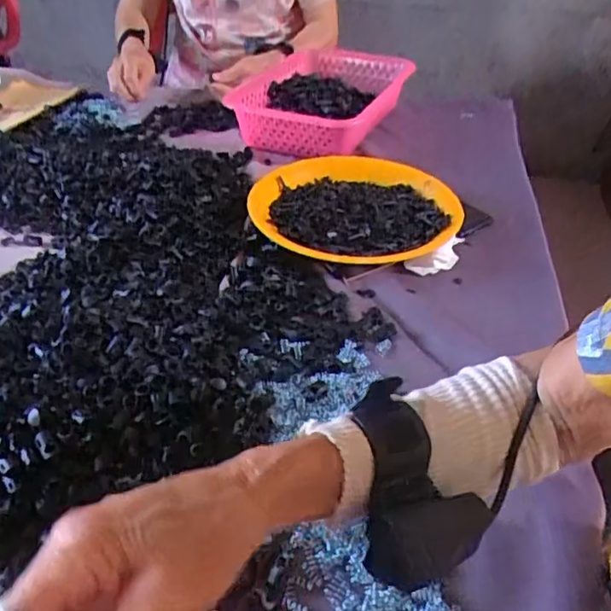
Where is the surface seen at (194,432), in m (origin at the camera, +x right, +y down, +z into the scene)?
(-0.080, 0.092, 0.416)

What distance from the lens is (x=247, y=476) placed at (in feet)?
0.820

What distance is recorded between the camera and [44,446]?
387 mm

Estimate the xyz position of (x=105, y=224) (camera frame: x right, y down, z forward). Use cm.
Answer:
(-22.5, -9.1, 64.2)

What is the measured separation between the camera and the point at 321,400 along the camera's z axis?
1.551 feet

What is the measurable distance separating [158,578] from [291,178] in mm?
584

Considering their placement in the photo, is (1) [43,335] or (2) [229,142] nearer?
(1) [43,335]

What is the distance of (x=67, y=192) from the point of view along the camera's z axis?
715 millimetres

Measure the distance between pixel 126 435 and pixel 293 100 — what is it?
2.207ft

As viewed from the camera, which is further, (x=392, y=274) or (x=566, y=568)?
(x=392, y=274)

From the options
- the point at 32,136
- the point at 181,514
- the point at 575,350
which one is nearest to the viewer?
the point at 181,514

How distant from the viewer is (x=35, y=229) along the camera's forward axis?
69.4cm

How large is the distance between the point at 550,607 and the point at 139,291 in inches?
16.57

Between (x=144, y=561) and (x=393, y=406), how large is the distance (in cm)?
15.6

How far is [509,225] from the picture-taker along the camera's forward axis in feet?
2.220

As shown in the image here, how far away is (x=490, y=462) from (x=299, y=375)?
20.5 centimetres

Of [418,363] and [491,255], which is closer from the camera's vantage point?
[418,363]

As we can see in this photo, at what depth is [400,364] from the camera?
509 millimetres

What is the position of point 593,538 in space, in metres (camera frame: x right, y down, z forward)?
(0.192, 0.155, 0.381)

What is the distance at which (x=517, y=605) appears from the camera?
356 mm

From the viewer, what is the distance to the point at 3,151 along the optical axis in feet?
2.612

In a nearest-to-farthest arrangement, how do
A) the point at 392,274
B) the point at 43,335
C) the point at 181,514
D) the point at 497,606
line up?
the point at 181,514, the point at 497,606, the point at 43,335, the point at 392,274

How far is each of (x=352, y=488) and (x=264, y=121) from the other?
2.095 feet
